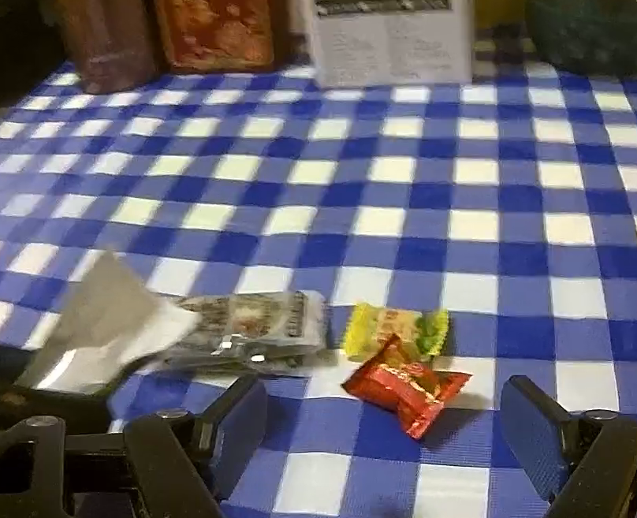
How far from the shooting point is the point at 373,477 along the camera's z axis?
218 millimetres

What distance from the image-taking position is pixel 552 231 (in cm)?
31.0

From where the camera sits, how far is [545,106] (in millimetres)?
417

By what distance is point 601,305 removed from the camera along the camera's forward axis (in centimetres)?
26.5

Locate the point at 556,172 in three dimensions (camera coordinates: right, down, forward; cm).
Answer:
(15.1, -5.5, 35.3)

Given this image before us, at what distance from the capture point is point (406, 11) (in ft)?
1.403

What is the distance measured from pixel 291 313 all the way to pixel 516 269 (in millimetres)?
118

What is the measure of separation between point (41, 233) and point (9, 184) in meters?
0.097

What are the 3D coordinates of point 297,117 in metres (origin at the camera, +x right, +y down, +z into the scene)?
(-0.017, -0.111, 0.455)

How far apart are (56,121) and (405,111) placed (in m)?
0.328

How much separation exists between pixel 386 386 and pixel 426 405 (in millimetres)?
19

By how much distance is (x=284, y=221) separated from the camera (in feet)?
1.162

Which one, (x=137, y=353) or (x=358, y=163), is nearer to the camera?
(x=137, y=353)

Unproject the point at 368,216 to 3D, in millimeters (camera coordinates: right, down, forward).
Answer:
(29, -25, 345)

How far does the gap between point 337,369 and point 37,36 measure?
0.762 metres

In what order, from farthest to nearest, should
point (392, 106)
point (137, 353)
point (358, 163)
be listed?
point (392, 106), point (358, 163), point (137, 353)

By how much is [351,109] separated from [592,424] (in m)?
0.391

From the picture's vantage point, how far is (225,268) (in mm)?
329

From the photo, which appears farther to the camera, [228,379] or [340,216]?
[340,216]

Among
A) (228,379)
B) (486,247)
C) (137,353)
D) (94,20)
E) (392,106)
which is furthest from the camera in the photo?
(94,20)

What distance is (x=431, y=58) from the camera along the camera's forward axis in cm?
44.9

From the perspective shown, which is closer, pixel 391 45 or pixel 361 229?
pixel 361 229

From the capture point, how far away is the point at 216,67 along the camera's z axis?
1.748 ft
